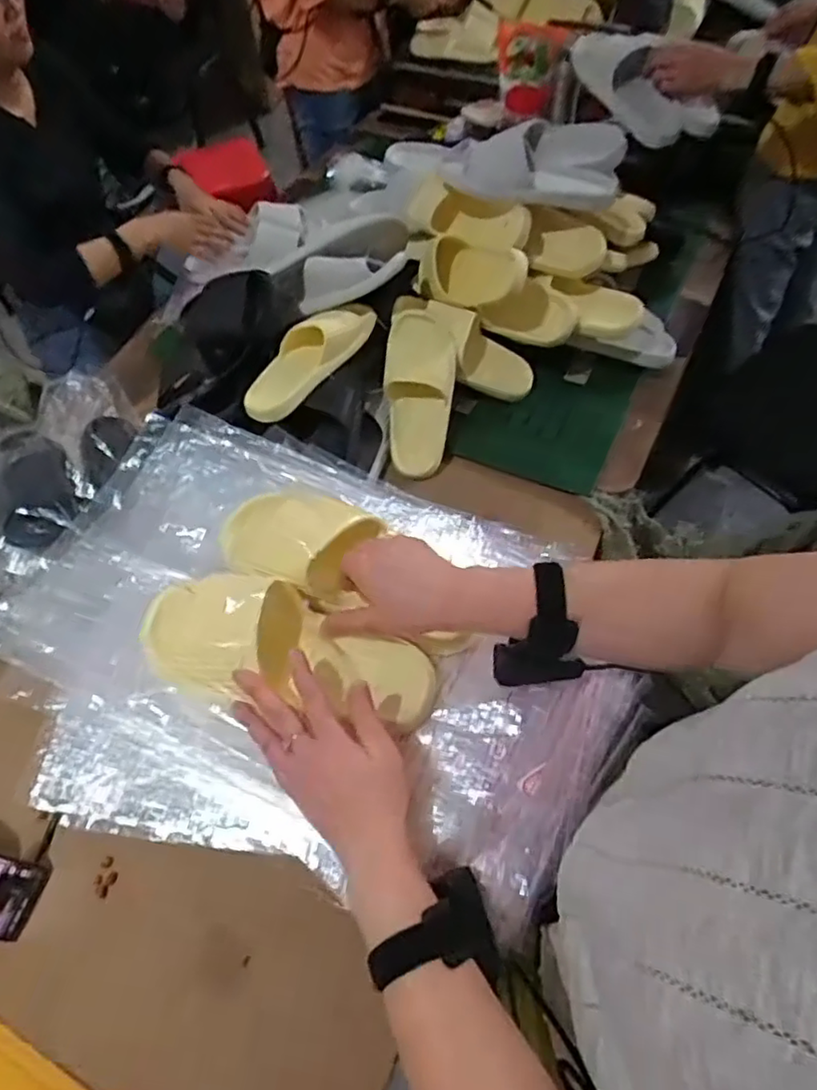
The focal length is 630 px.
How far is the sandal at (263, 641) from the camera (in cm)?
54.9
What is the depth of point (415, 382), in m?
0.97
